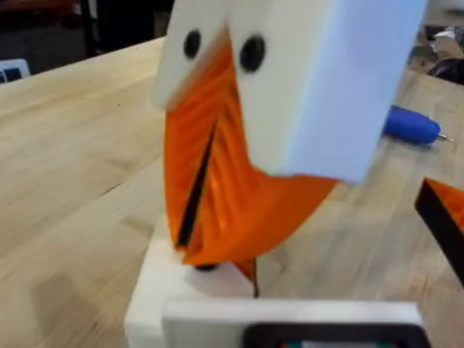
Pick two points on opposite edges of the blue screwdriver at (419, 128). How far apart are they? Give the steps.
Real size ≈ 4.3 cm
Opposite edges: (415, 143), (424, 116)
Size in pixels = sqrt((424 - 415)^2 + (143 - 116)^2) = 28 px
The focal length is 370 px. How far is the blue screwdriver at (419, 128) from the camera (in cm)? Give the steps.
Distance from the camera = focal length * real size / size in pixels = 370 * 4.3 / 28 = 56.8 cm
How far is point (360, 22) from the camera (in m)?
0.093
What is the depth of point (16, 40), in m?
2.793
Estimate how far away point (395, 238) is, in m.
0.410
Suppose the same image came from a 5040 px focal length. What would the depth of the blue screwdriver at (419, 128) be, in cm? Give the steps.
Distance from the camera = focal length * real size / size in pixels = 5040 * 4.3 / 28 = 774.0 cm
